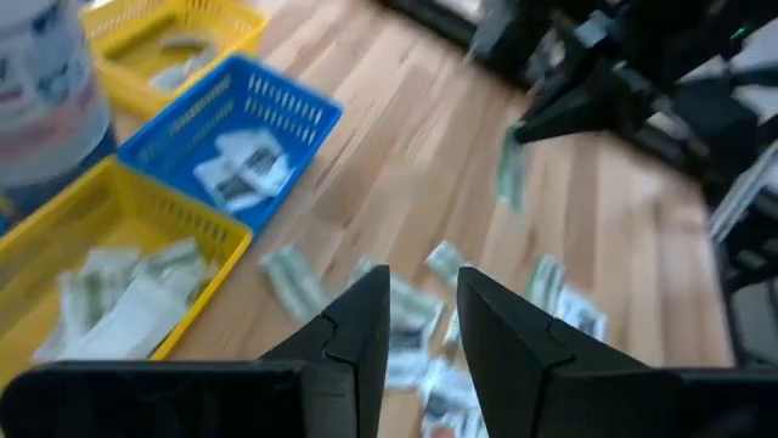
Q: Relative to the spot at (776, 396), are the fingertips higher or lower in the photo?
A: Higher.
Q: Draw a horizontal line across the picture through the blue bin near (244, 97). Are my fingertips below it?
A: Yes.
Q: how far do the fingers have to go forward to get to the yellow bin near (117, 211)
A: Approximately 176 millimetres.
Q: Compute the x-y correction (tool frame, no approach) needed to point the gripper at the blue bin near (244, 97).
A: Left: 153 millimetres, then up: 39 millimetres.
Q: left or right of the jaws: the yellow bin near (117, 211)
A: Left.
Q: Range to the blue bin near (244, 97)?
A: Approximately 380 millimetres.
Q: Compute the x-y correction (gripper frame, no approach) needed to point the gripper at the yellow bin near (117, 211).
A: Left: 214 millimetres, then down: 35 millimetres.
